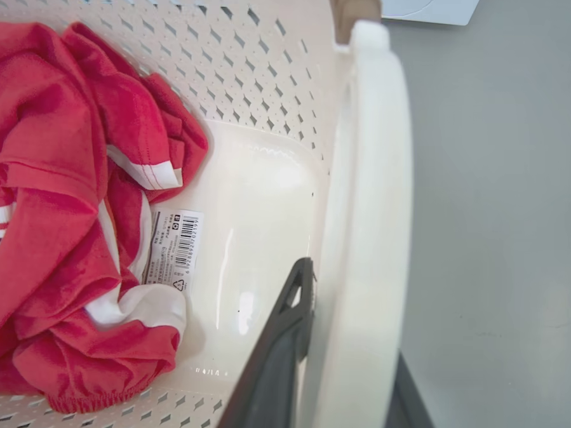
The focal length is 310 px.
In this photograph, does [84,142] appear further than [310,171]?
No

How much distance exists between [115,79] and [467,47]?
21.4cm

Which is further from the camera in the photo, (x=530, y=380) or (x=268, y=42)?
(x=530, y=380)

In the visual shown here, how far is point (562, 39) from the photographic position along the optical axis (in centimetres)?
17.6

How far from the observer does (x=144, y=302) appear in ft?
0.585

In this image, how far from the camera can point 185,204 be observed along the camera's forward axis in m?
0.210

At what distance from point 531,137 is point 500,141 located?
20mm

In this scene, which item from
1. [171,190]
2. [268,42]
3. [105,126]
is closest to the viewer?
[268,42]

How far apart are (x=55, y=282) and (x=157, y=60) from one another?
12.1 cm

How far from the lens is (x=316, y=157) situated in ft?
0.615

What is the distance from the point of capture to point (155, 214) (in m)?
0.210

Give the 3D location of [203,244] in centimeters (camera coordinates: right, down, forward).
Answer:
(-5.2, 1.9, 20.5)

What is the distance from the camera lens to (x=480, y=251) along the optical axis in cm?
18.0

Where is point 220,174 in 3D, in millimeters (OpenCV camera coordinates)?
(-42, -25, 208)

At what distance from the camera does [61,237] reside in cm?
15.3

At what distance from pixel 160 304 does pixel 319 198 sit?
11.1cm

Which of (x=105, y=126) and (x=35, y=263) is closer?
(x=35, y=263)

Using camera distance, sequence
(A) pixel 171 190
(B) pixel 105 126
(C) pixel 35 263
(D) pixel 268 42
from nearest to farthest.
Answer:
1. (D) pixel 268 42
2. (C) pixel 35 263
3. (B) pixel 105 126
4. (A) pixel 171 190

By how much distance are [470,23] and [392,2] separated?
0.059 m

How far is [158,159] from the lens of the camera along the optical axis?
7.25 inches

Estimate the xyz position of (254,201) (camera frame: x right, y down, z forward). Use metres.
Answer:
(-0.019, -0.008, 0.202)

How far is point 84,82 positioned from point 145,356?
0.470 ft

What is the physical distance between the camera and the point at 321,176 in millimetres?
191
